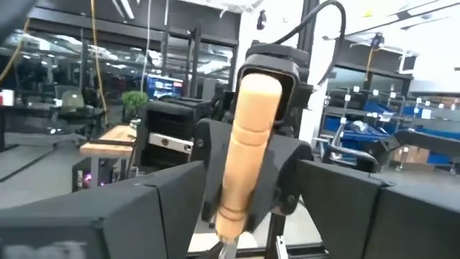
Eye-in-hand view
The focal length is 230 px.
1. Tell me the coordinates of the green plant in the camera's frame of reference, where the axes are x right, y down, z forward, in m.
(-0.870, -0.301, 2.089)
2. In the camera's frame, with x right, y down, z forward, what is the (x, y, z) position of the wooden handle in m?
(0.012, -0.017, 0.092)
